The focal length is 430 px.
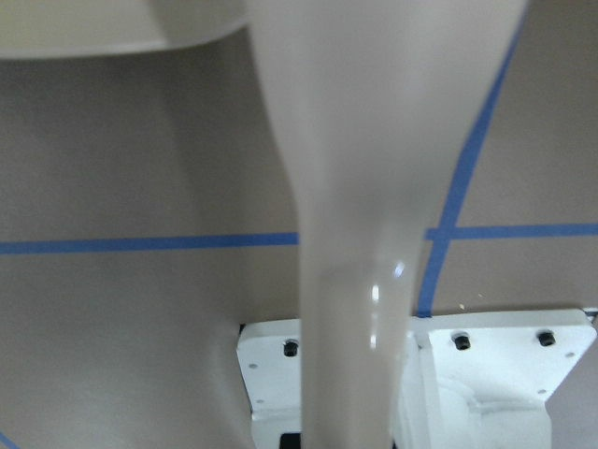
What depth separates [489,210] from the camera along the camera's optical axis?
9.52 inches

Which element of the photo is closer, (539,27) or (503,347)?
(539,27)

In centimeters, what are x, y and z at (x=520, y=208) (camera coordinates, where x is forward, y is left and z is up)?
(24.2, -12.4, 0.8)

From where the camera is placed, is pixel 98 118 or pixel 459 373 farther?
pixel 459 373

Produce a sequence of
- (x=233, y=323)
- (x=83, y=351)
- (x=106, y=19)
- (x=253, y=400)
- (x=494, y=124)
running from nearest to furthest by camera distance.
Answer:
(x=106, y=19) → (x=494, y=124) → (x=233, y=323) → (x=83, y=351) → (x=253, y=400)

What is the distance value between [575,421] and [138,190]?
1.553 ft

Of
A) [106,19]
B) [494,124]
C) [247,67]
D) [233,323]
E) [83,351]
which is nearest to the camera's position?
[106,19]

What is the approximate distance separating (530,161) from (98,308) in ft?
0.921

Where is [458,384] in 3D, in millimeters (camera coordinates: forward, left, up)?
(350, -128, -131)

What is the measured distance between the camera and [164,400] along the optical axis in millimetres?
387

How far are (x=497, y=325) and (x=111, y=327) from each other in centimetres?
27.3

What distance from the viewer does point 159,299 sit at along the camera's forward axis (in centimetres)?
29.0

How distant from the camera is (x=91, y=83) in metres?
0.188

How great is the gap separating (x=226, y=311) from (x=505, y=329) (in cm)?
19.4

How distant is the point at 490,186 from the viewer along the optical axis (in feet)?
0.758

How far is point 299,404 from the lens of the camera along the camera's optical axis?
0.369 m

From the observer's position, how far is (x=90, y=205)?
234 millimetres

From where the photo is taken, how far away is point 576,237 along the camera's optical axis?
258mm

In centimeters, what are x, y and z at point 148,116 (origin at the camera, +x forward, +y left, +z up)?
(19.9, 7.0, 4.9)

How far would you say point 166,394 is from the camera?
1.242 feet

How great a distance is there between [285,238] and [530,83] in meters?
0.146

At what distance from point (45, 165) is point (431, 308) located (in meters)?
0.251

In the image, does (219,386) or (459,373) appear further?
(219,386)
